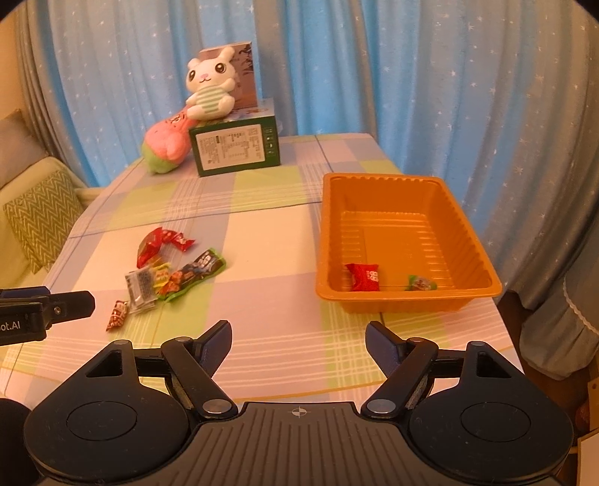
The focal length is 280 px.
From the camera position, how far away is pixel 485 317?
0.997ft

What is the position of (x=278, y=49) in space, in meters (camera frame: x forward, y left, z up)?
(0.649, 0.058, 0.609)

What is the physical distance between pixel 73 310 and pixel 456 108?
98.1 centimetres

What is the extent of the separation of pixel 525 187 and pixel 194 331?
113.5 cm

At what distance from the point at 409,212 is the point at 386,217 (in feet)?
0.158

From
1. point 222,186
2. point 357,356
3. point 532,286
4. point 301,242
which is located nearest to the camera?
point 357,356

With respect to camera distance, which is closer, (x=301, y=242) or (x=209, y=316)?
(x=209, y=316)

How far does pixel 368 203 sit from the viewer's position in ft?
1.554

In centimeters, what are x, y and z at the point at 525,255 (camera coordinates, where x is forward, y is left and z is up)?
(87.1, -92.5, 1.2)

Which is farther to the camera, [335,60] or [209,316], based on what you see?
[335,60]

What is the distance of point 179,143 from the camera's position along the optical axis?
0.619 meters

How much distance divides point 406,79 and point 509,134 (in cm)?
41.0

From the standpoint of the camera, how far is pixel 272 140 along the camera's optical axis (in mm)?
600

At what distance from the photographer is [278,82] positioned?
0.724m

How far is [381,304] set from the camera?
11.87 inches

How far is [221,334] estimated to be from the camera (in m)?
0.112

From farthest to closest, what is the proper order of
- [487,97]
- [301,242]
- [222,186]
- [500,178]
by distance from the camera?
[500,178] → [487,97] → [222,186] → [301,242]

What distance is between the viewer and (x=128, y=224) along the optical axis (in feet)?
1.703

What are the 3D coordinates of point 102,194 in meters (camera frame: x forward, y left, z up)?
(0.650, 0.562, 0.186)

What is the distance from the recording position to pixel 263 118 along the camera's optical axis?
56.4 centimetres

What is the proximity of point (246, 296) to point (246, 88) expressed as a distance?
556 millimetres

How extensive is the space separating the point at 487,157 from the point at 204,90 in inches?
36.60
